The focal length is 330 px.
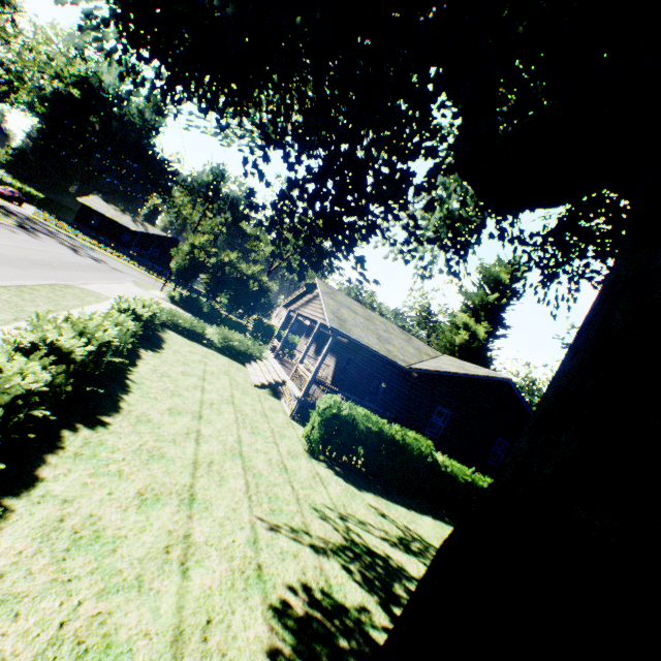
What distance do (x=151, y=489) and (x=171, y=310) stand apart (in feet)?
51.0

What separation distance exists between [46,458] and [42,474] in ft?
1.48

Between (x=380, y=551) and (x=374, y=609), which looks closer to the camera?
(x=374, y=609)

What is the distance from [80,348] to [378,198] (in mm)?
7302

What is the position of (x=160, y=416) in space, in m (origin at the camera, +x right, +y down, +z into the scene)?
(-4.58, 2.32, 8.91)

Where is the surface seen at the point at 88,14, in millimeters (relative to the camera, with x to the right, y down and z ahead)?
(-3315, -4318, 4523)

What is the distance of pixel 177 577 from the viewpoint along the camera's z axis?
185 inches

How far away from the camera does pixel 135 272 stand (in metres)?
39.5

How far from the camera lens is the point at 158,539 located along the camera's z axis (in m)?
5.14

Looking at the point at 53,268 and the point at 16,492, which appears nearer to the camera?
the point at 16,492

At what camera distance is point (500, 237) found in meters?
11.0

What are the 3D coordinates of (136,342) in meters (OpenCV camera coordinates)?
(-7.72, 0.47, 13.18)

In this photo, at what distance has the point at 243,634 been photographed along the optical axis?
4398 millimetres

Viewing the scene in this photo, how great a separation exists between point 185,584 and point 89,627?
125cm

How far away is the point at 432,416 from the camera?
17.3 metres

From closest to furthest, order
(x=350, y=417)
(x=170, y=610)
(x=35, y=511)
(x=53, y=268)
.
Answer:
(x=170, y=610), (x=35, y=511), (x=350, y=417), (x=53, y=268)

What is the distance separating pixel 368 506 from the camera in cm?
1020

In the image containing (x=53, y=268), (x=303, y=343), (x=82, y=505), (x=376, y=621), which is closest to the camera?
(x=82, y=505)

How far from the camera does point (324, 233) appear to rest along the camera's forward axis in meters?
5.20

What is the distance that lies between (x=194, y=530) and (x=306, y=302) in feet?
54.0

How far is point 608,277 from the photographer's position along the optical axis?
2.64 meters

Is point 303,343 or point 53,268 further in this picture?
point 303,343

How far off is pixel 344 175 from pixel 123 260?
48482 mm
